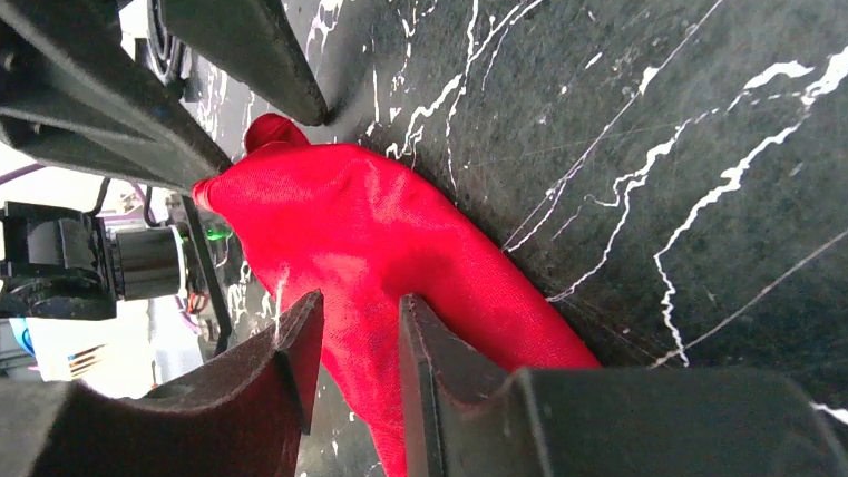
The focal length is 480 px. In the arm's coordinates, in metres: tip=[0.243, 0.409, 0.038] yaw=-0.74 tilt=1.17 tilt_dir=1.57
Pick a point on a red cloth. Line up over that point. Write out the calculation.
Red cloth: pixel (351, 230)
Where the gripper would land: (369, 300)
Offset right in the picture ≈ -0.006 m
Offset up in the picture ≈ 0.022 m
Picture right, in the arm's axes = (cos(yaw), sin(yaw)) = (cos(-0.74), sin(-0.74)) = (0.738, -0.674)
Picture up, in the arm's axes = (-sin(yaw), cos(yaw)) = (0.674, 0.738)
Move = offset right × picture right + offset up × picture up = -0.006 × (0.738, -0.674) + 0.022 × (0.674, 0.738) = (0.010, 0.020) m
New position = tip + move = (0.243, 0.409) + (0.010, 0.020) = (0.253, 0.429) m
Distance to move = √(0.010² + 0.020²) = 0.022 m
Lined up to begin with (within 0.02 m)? 0.022 ≥ 0.02, so no
